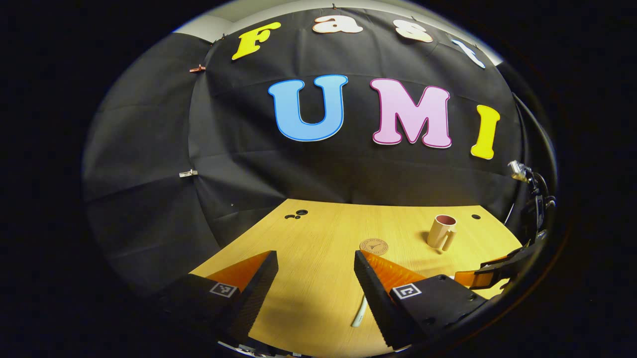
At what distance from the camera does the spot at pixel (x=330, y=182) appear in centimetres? 70.2 cm.
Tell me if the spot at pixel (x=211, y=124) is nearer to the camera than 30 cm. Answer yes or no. No.
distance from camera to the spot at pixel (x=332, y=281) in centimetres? 30.3 cm.
